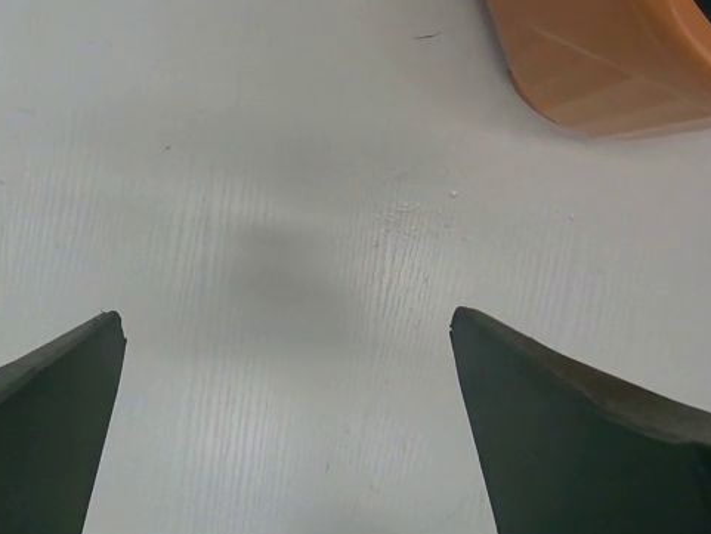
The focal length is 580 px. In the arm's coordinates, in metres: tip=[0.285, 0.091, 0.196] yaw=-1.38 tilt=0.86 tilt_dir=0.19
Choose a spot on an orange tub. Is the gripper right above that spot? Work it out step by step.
Orange tub: pixel (571, 27)
Going straight down, the gripper lands at: (285, 274)
Gap right in the picture ~ 0.112 m
Gap up in the picture ~ 0.101 m
Picture right, in the arm's axes = (cos(yaw), sin(yaw)) = (cos(-1.38), sin(-1.38)) = (0.190, -0.982)
Picture up, in the arm's axes = (-sin(yaw), cos(yaw)) = (0.982, 0.190)
Move = gap right * picture right + gap up * picture up = 0.112 * (0.190, -0.982) + 0.101 * (0.982, 0.190) = (0.120, -0.091) m
New position = tip + move = (0.285, 0.091) + (0.120, -0.091) = (0.405, 0.000) m
Length of the move = sqrt(0.120**2 + (-0.091)**2) = 0.151 m
Lined up (within 0.02 m)? 0.151 >= 0.02, so no
